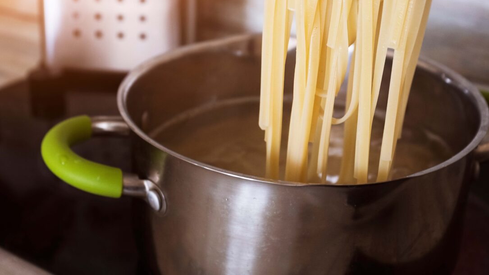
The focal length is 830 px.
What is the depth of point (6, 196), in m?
0.598
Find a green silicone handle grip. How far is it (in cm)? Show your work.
Position in the image: (77, 163)
Opposite edges: (50, 130), (114, 197)
Size in the image = √((114 − 50)² + (197 − 130)²) = 93 px
Actual size ≈ 5.5 cm
Depth = focal length × actual size / size in the image = 830 × 5.5 / 93 = 49.1 cm
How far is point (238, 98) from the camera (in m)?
0.652
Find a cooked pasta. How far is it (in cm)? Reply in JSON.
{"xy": [335, 17], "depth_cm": 49.3}
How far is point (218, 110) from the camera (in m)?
0.644
